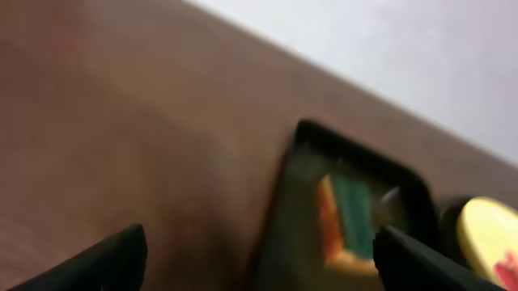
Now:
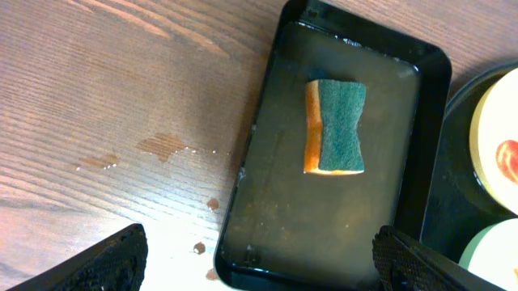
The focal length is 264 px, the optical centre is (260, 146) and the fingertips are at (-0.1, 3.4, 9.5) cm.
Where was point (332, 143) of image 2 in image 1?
[352, 227]
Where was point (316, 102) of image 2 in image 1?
[328, 194]
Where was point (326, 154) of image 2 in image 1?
[349, 236]
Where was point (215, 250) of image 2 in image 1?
out of view
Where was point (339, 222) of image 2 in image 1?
out of view
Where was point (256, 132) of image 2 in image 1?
[273, 229]
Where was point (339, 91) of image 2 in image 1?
[347, 186]
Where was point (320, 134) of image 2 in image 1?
[339, 220]
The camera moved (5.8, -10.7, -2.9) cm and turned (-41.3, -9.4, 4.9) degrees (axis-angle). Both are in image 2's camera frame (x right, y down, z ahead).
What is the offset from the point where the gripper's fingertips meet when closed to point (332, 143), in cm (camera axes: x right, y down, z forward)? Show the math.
Match in image 1: (352, 227)
Lens distortion: small
With the camera's turn undone = (352, 227) rotated by (41.3, 9.4, -4.9) degrees = (412, 13)
Shift in y = 13 - 143 = -130 px
Pixels from centre = 13 - 146 = -133 px
Depth = (focal length · move down - pixels from centre · move ahead) / shift = (264 · (-10.7) - (-133) · (-2.9)) / (-130) = (-2824.8 - 385.7) / (-130) = -3210.5 / (-130) = 24.7 cm
Right of the camera = (x - centre x) · depth / focal length = (332 - 260) · 24.7 / 264 = 6.7 cm
Down from the camera = (y - centre y) · depth / focal length = (143 - 146) · 24.7 / 264 = -0.3 cm
From the fingertips = (right, down, depth) - fingertips = (6.7, -0.3, 24.7) - (-0.1, 3.4, 9.5) = (6.8, -3.7, 15.2) cm
Between the fingers? no
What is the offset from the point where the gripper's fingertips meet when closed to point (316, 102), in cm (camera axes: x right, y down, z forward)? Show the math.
Match in image 1: (328, 194)
Lens distortion: small
With the camera's turn undone = (328, 194) rotated by (41.3, 9.4, -4.9) degrees = (389, -27)
Shift in y = -27 - 102 = -129 px
Pixels from centre = -27 - 146 = -173 px
Depth = (focal length · move down - pixels from centre · move ahead) / shift = (264 · (-10.7) - (-173) · (-2.9)) / (-129) = (-2824.8 - 501.7) / (-129) = -3326.5 / (-129) = 25.8 cm
Right of the camera = (x - centre x) · depth / focal length = (316 - 260) · 25.8 / 264 = 5.5 cm
Down from the camera = (y - centre y) · depth / focal length = (102 - 146) · 25.8 / 264 = -4.3 cm
From the fingertips = (right, down, depth) - fingertips = (5.5, -4.3, 25.8) - (-0.1, 3.4, 9.5) = (5.6, -7.7, 16.3) cm
Between the fingers? no
